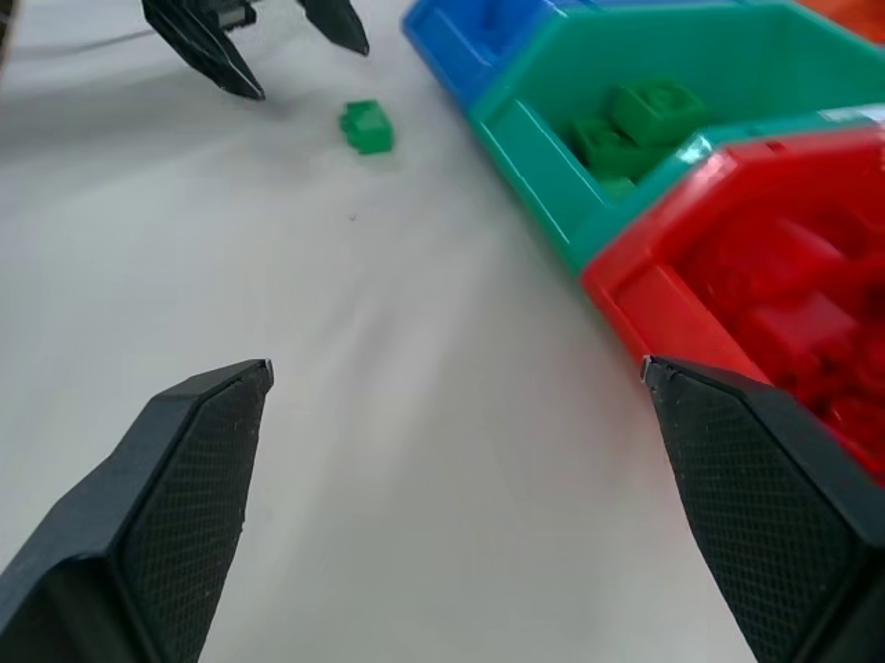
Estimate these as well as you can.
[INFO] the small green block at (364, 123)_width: 2.8 centimetres
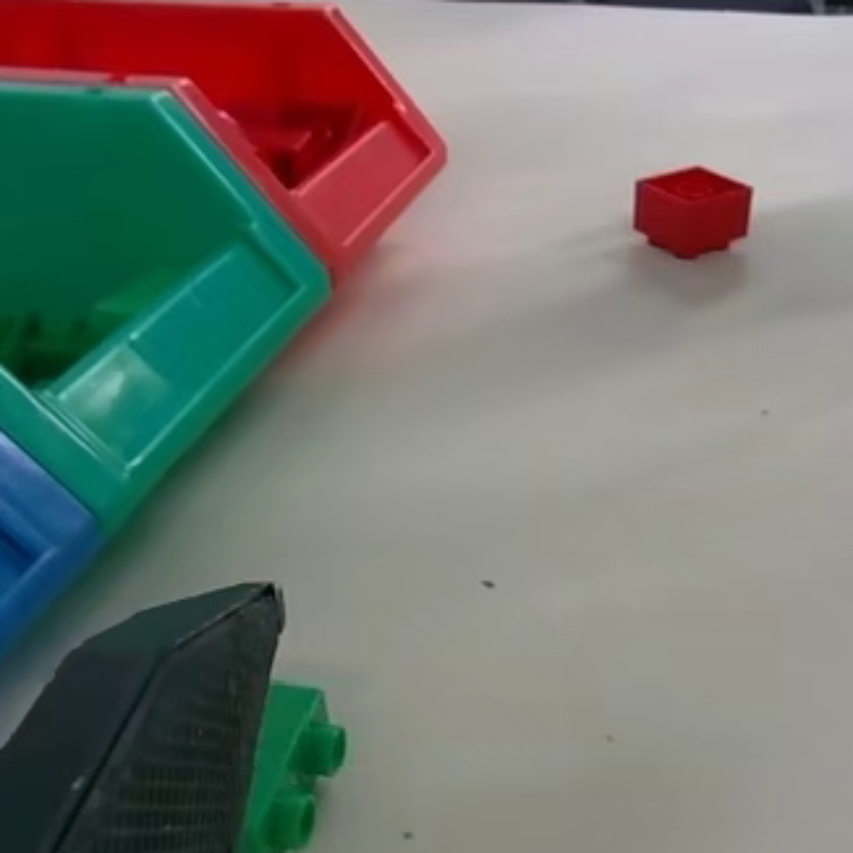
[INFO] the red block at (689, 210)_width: 4.0 centimetres
